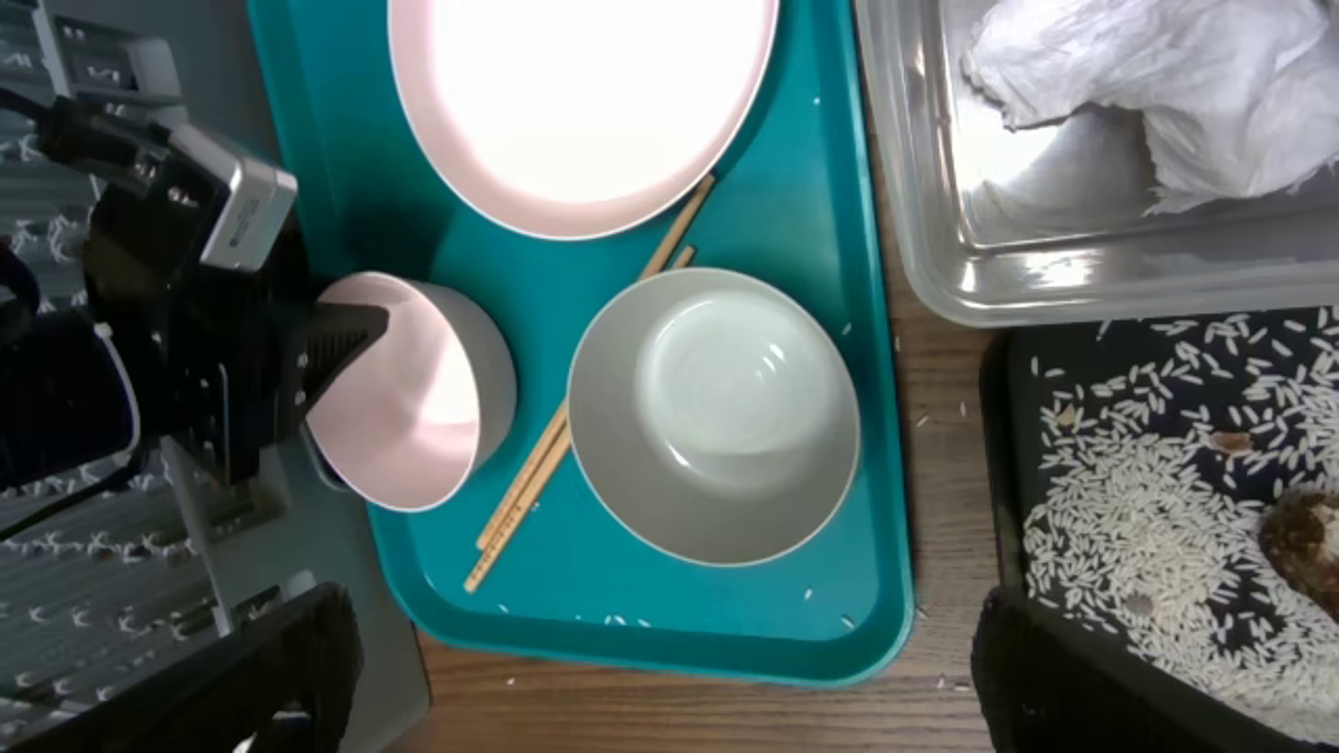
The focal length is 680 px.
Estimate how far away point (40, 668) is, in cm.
46.5
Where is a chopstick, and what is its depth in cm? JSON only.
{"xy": [536, 467], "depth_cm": 35.5}
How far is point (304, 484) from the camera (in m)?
0.376
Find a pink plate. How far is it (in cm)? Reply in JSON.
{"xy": [578, 97], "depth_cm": 30.4}
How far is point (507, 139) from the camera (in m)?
0.321
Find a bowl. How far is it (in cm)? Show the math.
Position in the image: (411, 415)
Edge pixels: (401, 511), (425, 284)
Apparent size = sqrt((425 - 401)**2 + (511 - 284)**2) = 228 px
Actual size ~ 11.5 cm
Depth = focal length * actual size / apparent size = 680 * 11.5 / 228 = 34.3 cm
